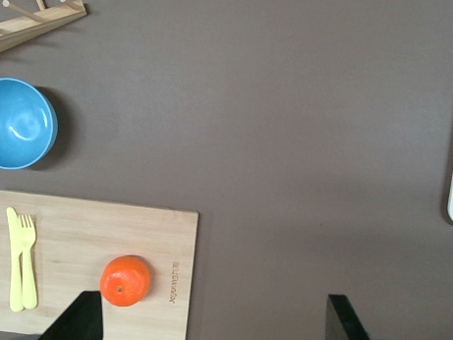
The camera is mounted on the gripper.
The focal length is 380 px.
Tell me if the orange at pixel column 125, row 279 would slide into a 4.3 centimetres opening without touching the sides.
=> No.
